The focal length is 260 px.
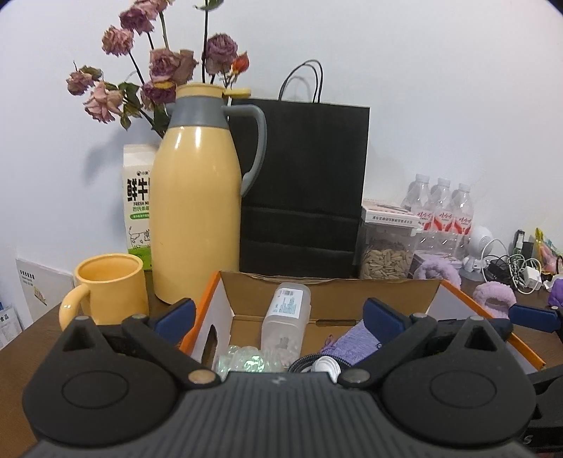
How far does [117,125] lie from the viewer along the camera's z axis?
54.0cm

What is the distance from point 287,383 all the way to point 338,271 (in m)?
0.431

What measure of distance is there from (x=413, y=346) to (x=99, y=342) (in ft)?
0.337

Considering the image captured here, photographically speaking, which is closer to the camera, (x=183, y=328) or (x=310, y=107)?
(x=183, y=328)

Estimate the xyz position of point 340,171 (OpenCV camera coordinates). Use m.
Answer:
(0.104, -0.111, 0.436)

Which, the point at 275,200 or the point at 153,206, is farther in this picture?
the point at 275,200

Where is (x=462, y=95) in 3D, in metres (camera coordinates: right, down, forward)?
(0.458, -0.351, 0.470)

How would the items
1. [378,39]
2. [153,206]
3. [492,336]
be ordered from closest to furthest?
[492,336], [153,206], [378,39]

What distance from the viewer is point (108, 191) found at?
584mm

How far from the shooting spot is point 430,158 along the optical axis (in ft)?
1.715

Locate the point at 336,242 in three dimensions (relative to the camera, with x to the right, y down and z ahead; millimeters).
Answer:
(101, 12, 466)

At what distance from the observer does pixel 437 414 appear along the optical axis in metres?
0.039

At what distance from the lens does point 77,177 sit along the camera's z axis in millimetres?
579

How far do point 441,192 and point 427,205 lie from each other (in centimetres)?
5.4

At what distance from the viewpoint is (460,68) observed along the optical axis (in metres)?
0.449

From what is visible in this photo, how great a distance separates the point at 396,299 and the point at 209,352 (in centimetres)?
26.2

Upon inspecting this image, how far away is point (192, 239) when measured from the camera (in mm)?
329

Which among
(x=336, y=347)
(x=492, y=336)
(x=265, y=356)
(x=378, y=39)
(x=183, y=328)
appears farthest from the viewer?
(x=378, y=39)

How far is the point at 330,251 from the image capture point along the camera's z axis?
46.9cm

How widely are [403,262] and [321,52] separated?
478 mm

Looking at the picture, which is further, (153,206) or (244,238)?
(244,238)

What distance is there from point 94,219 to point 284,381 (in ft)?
2.500

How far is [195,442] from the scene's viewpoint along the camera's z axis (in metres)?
0.037
